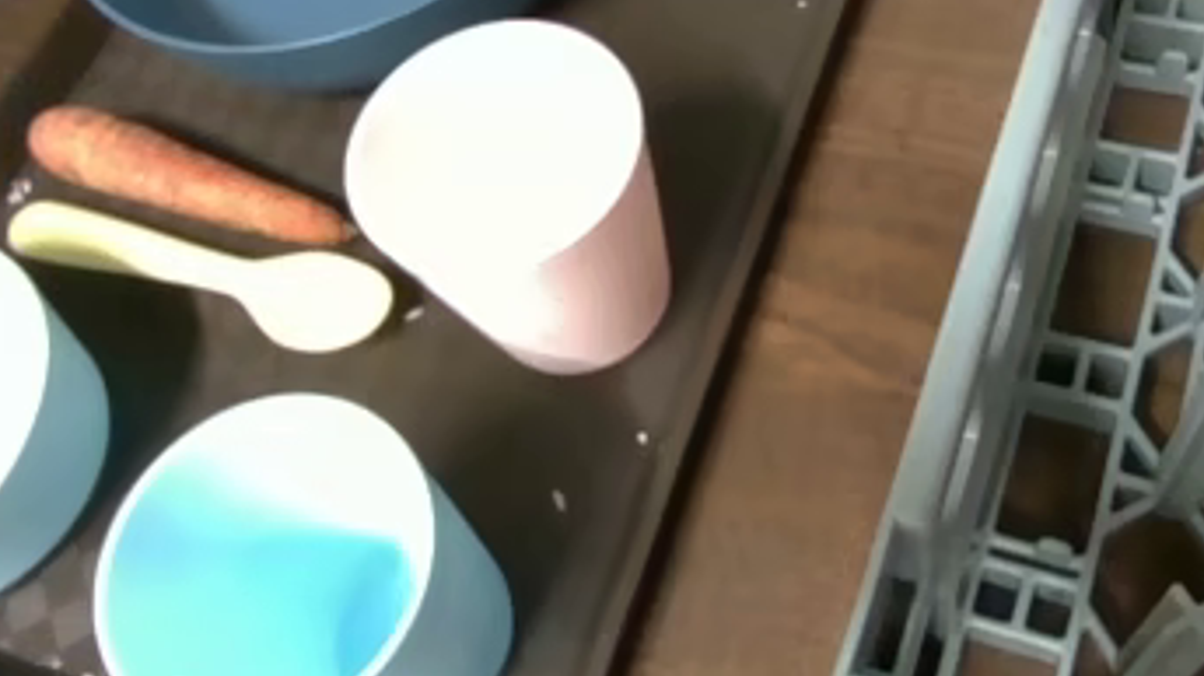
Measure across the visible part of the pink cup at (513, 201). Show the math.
True size ≈ 7.3 cm
Edge pixels: (361, 229), (654, 177)
Size in the image = √((654 - 361)² + (229 - 177)²) = 298 px
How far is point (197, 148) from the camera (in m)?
0.407
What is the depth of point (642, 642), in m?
0.311
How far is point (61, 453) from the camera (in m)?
0.331
